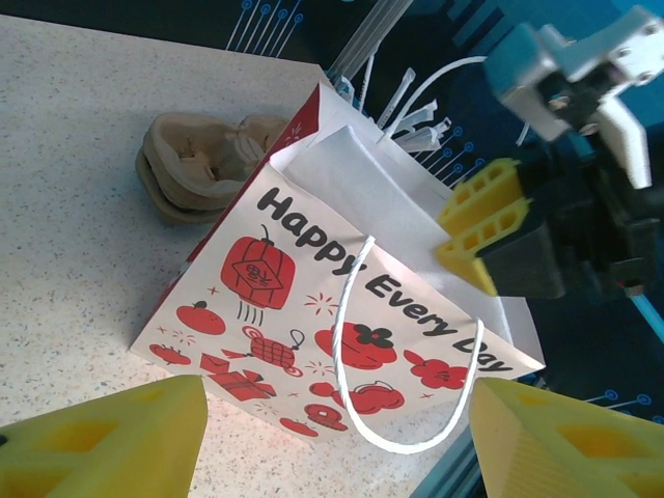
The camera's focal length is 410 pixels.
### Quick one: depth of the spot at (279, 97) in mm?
703

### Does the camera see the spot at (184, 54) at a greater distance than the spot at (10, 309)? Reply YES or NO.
YES

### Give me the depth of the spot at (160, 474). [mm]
72

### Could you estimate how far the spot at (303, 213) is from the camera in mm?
208

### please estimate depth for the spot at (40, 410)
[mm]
308

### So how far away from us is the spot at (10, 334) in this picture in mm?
320

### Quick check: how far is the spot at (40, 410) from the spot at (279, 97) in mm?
570

